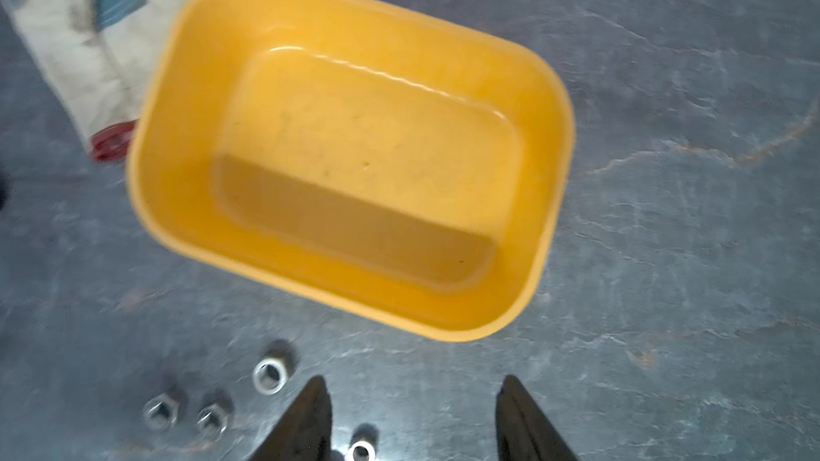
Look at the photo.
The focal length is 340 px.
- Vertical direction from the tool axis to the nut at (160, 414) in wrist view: Down.
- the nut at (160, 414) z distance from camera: 0.250 m.
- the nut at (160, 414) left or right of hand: Left.
